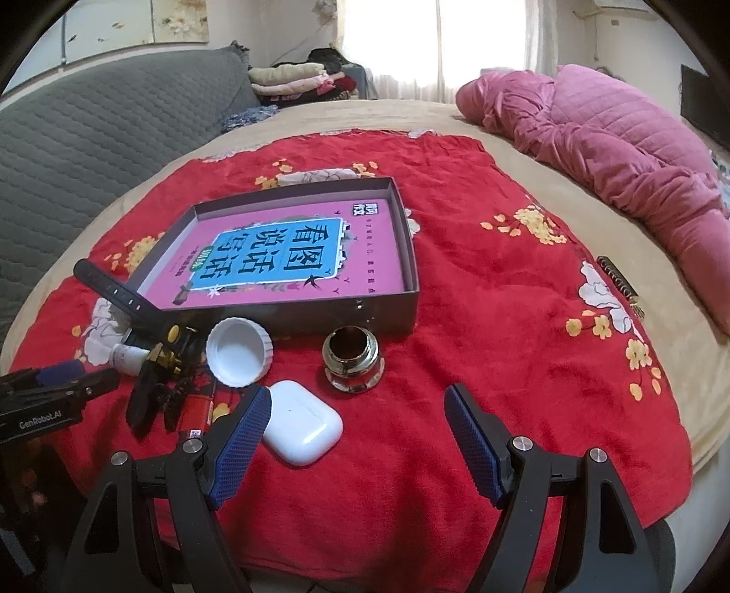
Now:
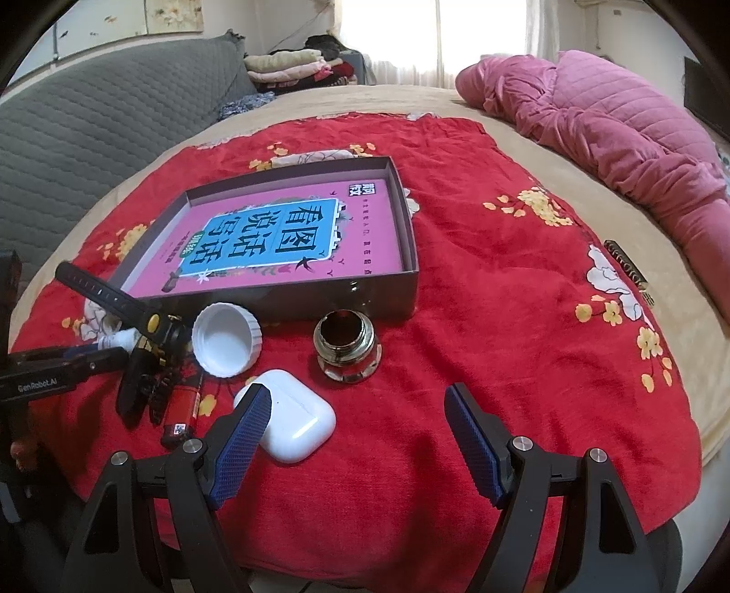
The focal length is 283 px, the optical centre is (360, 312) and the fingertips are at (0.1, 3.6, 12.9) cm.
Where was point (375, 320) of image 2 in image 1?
[378, 335]
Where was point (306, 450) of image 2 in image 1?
[315, 454]
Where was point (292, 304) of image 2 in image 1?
[301, 319]
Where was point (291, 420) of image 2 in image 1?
[302, 426]
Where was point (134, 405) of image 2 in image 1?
[147, 412]
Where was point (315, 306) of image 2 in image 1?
[323, 322]
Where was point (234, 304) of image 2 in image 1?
[247, 319]
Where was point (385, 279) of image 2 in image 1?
[388, 298]
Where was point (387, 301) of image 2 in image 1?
[389, 318]
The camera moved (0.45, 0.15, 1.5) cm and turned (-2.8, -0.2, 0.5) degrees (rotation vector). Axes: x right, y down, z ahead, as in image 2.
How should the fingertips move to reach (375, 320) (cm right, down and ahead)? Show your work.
Match in image 1: (378, 335)
Lens distortion: small
Without the rotation = (378, 335) rotated by (2.8, 0.2, -0.5) degrees = (379, 321)
Disparity in x = 379 - 375 = 4 px, too small to triangulate
Depth by eye ≈ 19.7 cm
Right of the camera = (x - centre x) * depth / focal length = (375 - 360) * 19.7 / 283 = 1.0 cm
Down from the camera = (y - centre y) * depth / focal length = (320 - 312) * 19.7 / 283 = 0.6 cm
Offset = (right, down, depth) - fingertips = (1.0, 0.6, 19.7) - (0.1, 3.6, 12.9) = (0.9, -3.0, 6.8) cm
Would closing now pinch that exact spot? no
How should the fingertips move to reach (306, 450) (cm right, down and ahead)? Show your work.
Match in image 1: (315, 454)
Lens distortion: too large to triangulate
Depth by eye ≈ 12.9 cm
Right of the camera ≈ -2.7 cm
Down from the camera ≈ 7.0 cm
Offset = (right, down, depth) - fingertips = (-2.7, 7.0, 12.9) - (0.1, 3.6, 12.9) = (-2.8, 3.4, 0.0) cm
Would closing now pinch that exact spot? no
